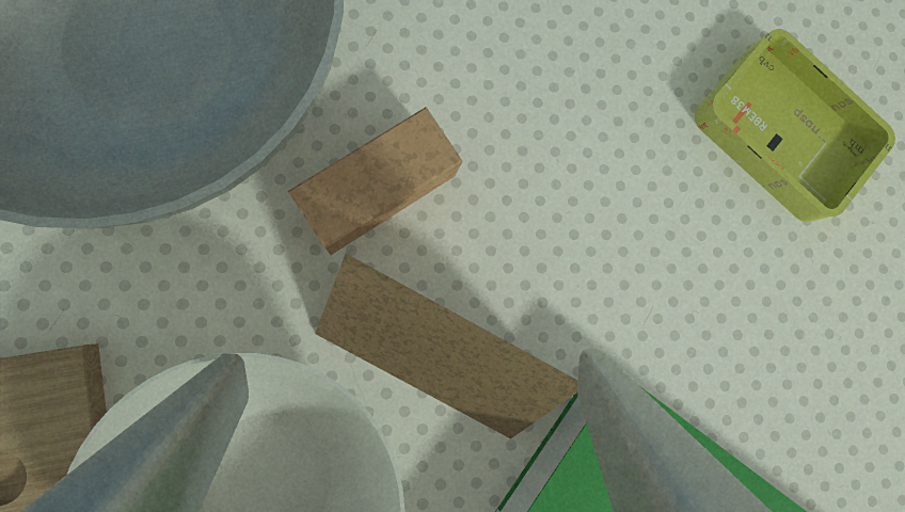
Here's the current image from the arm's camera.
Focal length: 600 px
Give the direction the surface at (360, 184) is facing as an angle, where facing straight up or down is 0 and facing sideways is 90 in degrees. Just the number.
0
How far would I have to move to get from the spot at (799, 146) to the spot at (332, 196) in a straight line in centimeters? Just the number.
20.4
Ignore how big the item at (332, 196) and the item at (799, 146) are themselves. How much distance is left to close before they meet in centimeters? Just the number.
11.0
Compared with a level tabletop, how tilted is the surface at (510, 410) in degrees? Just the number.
60
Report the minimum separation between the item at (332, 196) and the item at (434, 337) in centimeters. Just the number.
0.9
